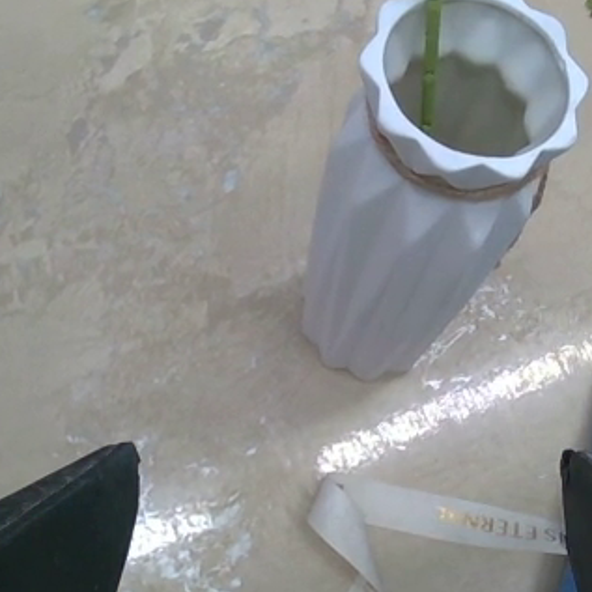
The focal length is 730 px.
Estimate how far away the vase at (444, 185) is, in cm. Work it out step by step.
True size ≈ 7.5 cm
Endpoints: (330, 148), (531, 213)
Size in pixels = √((531 - 330)² + (213 - 148)²) = 211 px
Distance from the camera = focal length × true size / size in pixels = 730 × 7.5 / 211 = 25.9 cm
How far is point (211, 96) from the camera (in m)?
0.469
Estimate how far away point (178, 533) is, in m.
0.393
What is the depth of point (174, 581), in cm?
38.6
